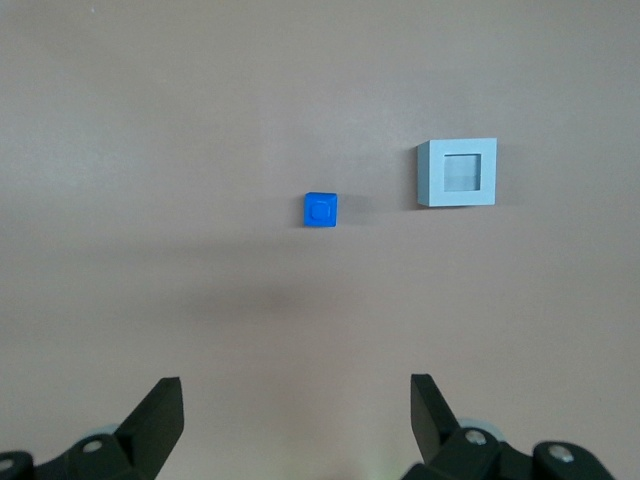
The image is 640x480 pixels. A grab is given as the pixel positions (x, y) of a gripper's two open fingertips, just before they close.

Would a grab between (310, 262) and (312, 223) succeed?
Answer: No

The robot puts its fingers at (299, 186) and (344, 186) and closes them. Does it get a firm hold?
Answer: No

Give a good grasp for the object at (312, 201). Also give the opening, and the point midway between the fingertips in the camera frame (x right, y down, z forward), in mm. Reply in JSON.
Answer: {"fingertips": [[298, 209], [343, 210]], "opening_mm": 65, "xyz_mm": [-5, -45, 566]}

